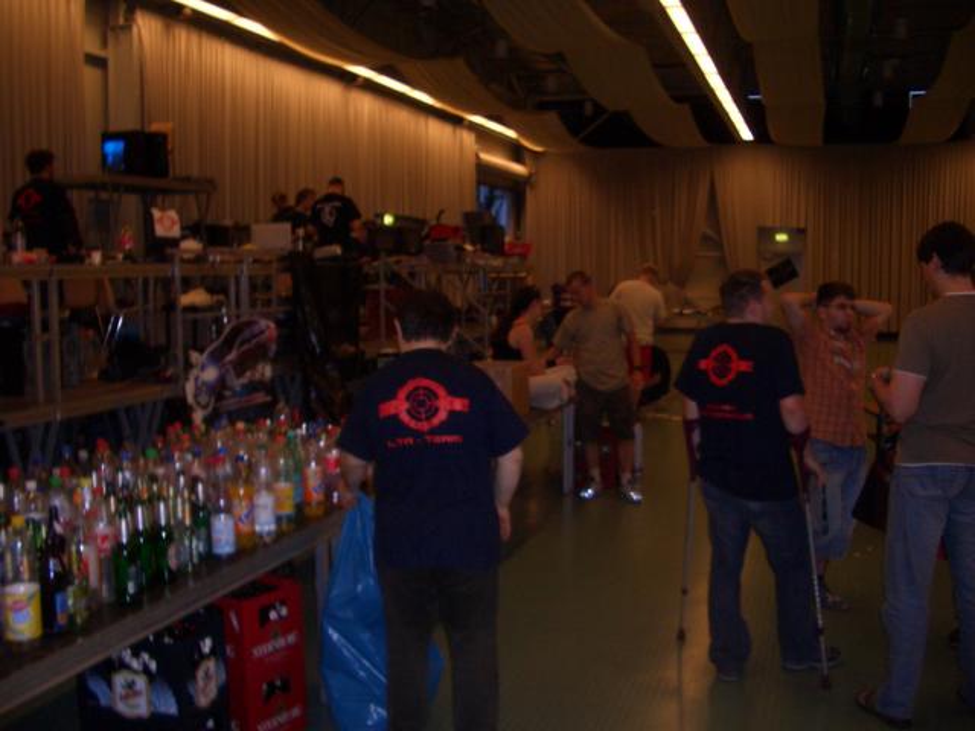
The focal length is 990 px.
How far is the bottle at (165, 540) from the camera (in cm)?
303.8
